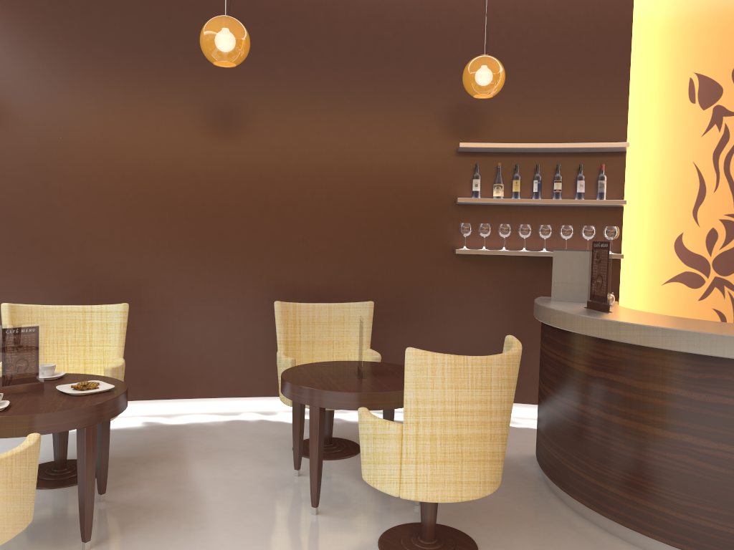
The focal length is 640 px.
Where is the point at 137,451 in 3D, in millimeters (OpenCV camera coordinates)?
(-1543, 1186, 4268)

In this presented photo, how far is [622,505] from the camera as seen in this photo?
313 centimetres

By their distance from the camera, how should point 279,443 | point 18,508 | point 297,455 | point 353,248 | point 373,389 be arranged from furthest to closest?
point 353,248, point 279,443, point 297,455, point 373,389, point 18,508

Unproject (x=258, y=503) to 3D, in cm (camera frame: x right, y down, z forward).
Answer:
(-60, 125, 349)

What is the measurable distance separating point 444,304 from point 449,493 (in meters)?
2.88

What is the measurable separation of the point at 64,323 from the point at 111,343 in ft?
1.12

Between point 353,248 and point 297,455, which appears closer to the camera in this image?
point 297,455

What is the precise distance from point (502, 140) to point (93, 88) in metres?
3.32

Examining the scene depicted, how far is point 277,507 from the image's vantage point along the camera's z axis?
344 cm

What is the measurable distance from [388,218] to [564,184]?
1.49 m

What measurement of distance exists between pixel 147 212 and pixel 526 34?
3.45 metres

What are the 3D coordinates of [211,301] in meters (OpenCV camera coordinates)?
(-1.29, 0.22, 5.29)

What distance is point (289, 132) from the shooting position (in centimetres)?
534

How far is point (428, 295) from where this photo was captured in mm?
5492

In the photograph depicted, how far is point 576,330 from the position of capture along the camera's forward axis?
3.36 metres

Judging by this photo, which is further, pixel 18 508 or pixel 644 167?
pixel 644 167

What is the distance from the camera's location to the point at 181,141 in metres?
5.16

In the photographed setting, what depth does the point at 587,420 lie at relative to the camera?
335 centimetres

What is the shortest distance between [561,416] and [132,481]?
99.1 inches

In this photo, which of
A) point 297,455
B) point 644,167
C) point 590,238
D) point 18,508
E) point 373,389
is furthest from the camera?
point 644,167

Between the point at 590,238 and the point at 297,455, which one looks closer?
the point at 297,455

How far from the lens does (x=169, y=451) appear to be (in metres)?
4.28

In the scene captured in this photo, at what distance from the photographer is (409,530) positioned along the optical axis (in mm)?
3190
